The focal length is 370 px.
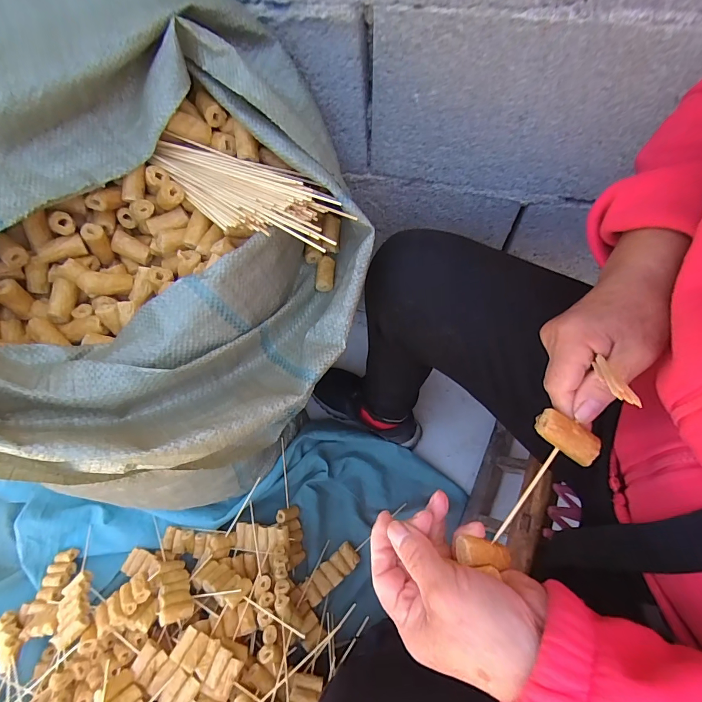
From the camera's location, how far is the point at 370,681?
0.279 metres

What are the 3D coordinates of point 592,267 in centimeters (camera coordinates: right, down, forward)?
(40.6, -14.0, 62.9)

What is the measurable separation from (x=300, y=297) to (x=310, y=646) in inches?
21.34

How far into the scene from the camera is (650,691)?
0.169 metres

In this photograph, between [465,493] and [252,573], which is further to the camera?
[465,493]

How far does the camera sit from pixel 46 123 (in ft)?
1.089

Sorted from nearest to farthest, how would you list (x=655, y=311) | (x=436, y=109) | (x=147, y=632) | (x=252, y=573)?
1. (x=655, y=311)
2. (x=436, y=109)
3. (x=147, y=632)
4. (x=252, y=573)

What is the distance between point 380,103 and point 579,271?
43.3 cm

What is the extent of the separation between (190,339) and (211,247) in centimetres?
9.3

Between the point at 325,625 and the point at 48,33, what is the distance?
791 millimetres

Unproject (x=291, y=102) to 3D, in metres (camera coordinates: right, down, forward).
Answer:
(-0.067, -0.279, 0.420)

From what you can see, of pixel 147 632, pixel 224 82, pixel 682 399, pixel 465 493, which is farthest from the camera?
pixel 465 493

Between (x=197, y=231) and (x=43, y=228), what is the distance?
0.150 meters

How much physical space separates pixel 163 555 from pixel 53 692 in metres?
0.200

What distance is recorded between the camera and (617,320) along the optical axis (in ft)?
0.818

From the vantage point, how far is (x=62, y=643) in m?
0.495

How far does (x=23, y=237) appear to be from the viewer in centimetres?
36.7

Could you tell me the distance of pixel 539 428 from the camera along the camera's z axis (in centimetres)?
26.9

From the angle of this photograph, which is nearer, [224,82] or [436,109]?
[224,82]

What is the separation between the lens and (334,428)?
2.336 ft

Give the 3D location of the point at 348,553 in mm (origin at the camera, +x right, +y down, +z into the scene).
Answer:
(-3, 344, 635)

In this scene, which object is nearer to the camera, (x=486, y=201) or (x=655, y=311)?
(x=655, y=311)

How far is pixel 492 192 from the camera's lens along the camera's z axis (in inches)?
21.09
